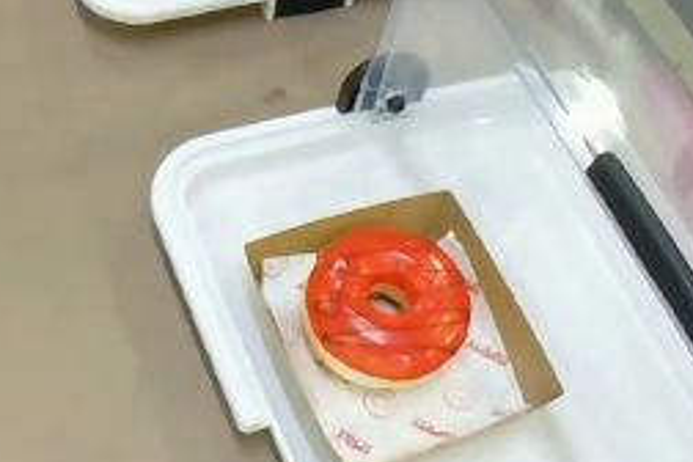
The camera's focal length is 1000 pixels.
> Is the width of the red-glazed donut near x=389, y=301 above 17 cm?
Nope
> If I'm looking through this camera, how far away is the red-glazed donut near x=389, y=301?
Roughly 533 mm from the viewpoint.
